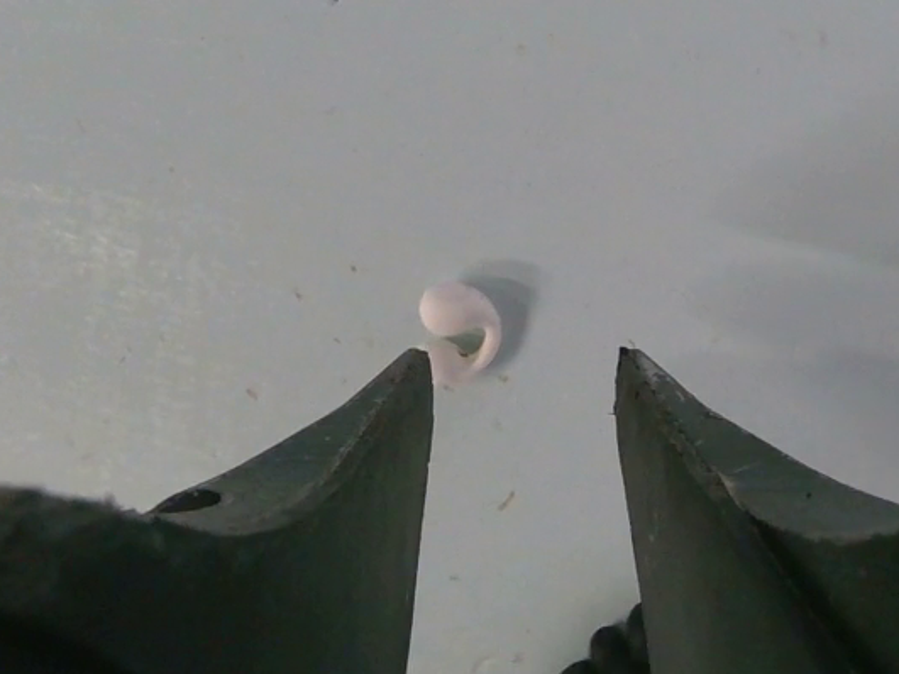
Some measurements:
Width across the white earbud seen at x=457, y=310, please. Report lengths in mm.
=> 19 millimeters
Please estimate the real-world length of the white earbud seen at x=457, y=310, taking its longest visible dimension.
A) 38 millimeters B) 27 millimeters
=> B) 27 millimeters
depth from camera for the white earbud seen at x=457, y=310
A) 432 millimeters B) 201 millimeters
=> B) 201 millimeters
